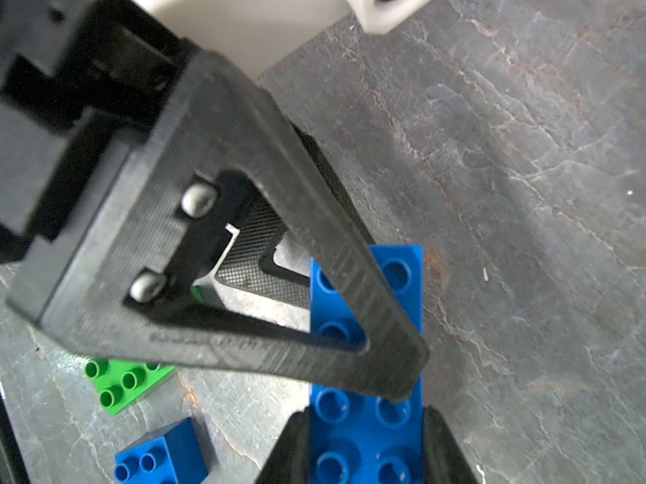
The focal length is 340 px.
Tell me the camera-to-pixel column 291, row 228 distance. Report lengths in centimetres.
7.5 centimetres.
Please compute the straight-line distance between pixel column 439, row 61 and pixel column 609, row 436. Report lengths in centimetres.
18.1 centimetres.
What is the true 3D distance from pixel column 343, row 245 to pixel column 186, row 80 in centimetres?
4.3 centimetres.
